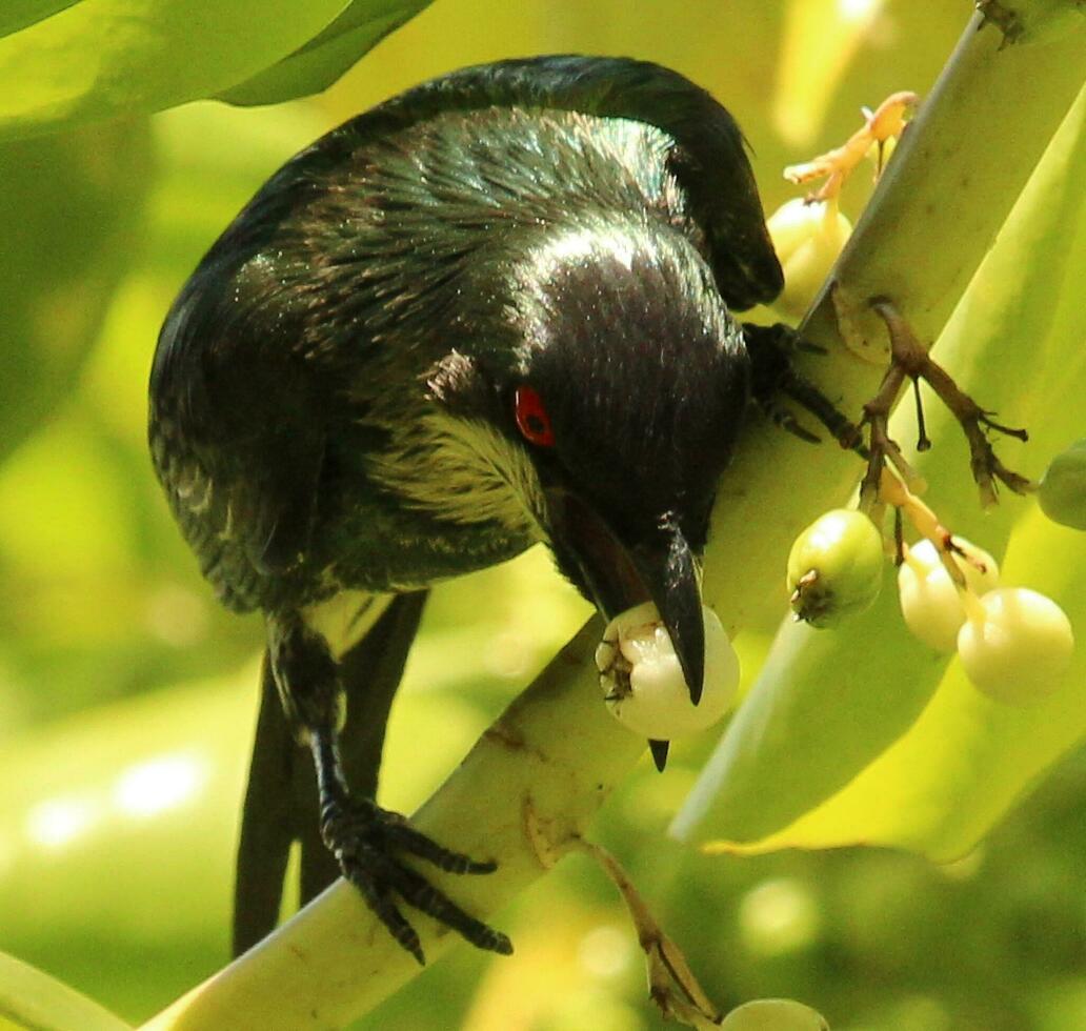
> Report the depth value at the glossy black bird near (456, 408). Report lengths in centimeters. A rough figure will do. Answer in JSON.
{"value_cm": 24}
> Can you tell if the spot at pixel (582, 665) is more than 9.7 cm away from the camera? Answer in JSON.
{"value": true}
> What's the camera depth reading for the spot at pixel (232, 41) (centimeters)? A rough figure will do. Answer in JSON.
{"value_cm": 20}
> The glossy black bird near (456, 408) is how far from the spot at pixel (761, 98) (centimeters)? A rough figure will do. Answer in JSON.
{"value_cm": 9}
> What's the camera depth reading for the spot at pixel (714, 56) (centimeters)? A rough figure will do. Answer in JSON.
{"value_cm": 31}
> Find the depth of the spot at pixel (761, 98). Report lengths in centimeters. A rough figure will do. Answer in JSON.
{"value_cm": 32}
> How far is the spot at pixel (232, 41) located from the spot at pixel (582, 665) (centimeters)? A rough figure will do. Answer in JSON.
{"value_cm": 5}
